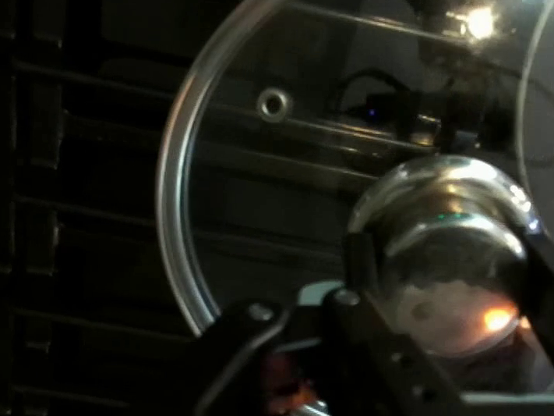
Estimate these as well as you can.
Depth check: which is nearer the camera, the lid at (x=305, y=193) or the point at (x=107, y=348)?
The lid at (x=305, y=193)

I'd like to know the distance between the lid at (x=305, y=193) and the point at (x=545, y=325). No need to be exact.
10cm

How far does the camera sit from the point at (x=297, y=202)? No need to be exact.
21cm

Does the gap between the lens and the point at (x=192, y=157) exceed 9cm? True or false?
True

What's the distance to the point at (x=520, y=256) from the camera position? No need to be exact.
15cm

